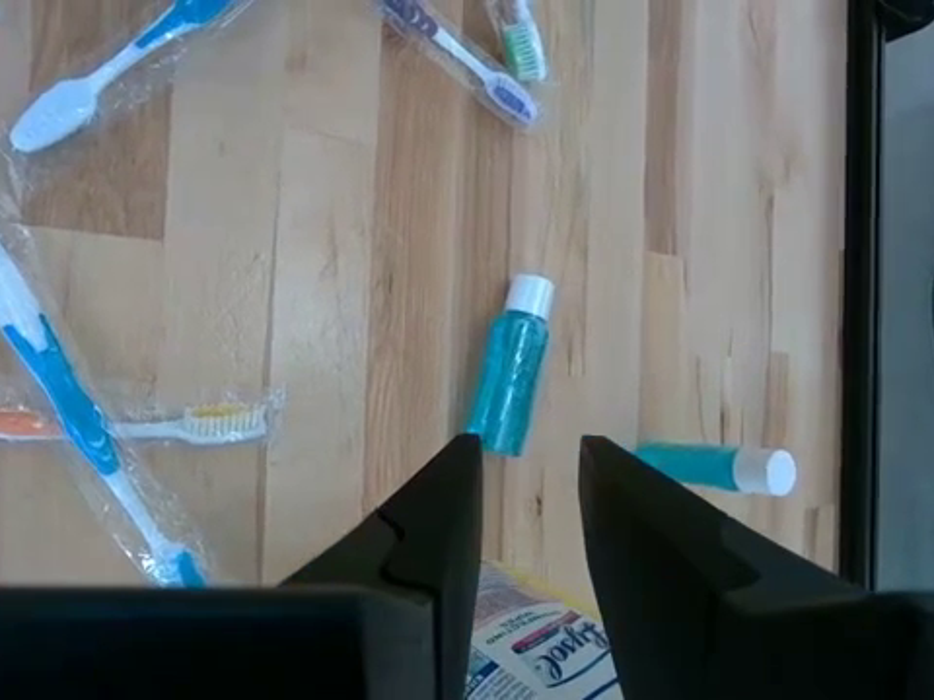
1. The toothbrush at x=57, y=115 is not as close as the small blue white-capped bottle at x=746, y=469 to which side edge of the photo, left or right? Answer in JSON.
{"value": "right"}
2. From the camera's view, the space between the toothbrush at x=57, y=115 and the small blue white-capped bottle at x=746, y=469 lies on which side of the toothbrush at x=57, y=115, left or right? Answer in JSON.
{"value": "right"}
